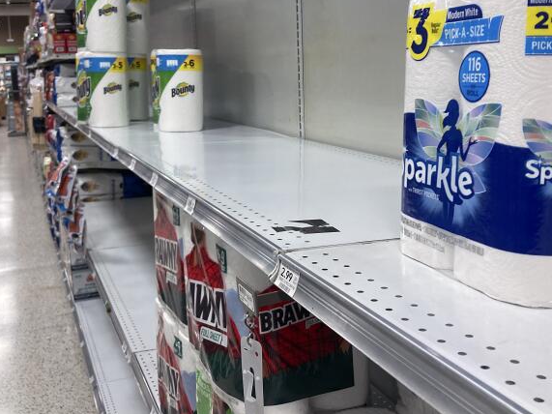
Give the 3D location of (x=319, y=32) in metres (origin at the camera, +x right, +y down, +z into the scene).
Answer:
(0.13, -0.51, 1.89)

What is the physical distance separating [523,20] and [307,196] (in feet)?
1.99

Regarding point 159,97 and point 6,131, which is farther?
point 6,131

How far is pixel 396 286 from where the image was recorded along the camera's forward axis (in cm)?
69

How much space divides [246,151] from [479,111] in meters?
1.18

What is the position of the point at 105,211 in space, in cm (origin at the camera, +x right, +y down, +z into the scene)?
(-89, 2, 340)

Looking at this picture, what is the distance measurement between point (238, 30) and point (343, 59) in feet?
2.90

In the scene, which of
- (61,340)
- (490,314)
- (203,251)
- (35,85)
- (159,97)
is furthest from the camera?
(35,85)

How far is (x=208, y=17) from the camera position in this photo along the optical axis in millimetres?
2892

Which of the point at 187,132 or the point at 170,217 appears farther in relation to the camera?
the point at 187,132

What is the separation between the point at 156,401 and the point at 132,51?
1.60m

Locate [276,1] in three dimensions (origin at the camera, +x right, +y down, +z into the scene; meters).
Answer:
(0.00, -0.68, 2.14)

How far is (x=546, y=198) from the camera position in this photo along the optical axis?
0.60 meters

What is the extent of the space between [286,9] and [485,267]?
1.60 meters

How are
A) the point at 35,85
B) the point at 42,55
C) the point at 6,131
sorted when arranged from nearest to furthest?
the point at 42,55, the point at 35,85, the point at 6,131

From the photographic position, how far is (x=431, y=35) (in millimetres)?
705

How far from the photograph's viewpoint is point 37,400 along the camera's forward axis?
2.69 metres

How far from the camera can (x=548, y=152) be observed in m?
0.59

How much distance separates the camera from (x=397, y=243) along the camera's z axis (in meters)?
0.85

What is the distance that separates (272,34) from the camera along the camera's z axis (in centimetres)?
221

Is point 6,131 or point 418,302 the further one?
point 6,131

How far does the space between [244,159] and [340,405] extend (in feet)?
2.17

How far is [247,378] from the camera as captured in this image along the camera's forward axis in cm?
111
